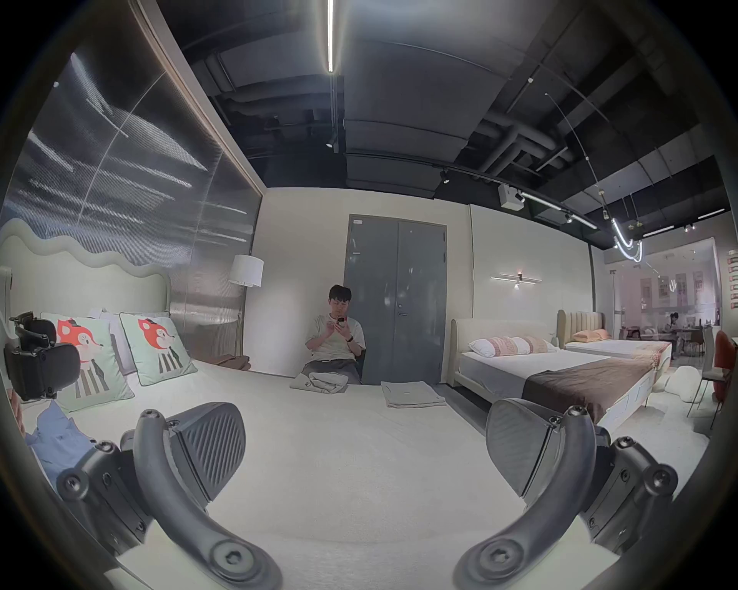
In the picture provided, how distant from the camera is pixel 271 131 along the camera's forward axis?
2687mm

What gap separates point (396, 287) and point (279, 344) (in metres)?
1.76

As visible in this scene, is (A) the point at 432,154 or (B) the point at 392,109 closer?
(B) the point at 392,109

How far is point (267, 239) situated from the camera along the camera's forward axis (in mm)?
2850

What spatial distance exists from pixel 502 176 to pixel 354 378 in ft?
13.51

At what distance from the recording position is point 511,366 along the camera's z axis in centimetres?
174.7

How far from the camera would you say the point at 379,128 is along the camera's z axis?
70.95 inches

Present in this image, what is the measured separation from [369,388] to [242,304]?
228.5cm

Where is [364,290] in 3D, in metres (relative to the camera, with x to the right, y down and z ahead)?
(-0.051, -0.081, 2.899)

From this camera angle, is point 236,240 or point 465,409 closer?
point 465,409

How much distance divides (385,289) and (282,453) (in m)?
2.53

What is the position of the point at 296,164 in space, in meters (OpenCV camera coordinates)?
(-1.165, -2.118, 2.998)

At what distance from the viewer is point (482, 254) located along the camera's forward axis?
10.028 feet

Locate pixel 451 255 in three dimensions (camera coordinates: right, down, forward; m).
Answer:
(1.213, -0.603, 3.033)

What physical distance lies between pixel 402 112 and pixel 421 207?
163.8 centimetres

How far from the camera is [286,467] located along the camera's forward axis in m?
0.44

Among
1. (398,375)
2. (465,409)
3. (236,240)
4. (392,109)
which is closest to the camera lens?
(392,109)

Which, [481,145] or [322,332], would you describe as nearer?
[322,332]

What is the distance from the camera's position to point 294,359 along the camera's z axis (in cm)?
272.6

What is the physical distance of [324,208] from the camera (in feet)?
9.69

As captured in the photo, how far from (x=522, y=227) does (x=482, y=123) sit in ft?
6.45

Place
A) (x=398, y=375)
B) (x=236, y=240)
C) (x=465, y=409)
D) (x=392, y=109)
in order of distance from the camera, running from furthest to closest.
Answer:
(x=398, y=375)
(x=236, y=240)
(x=465, y=409)
(x=392, y=109)

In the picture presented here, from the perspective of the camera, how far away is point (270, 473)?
402 millimetres
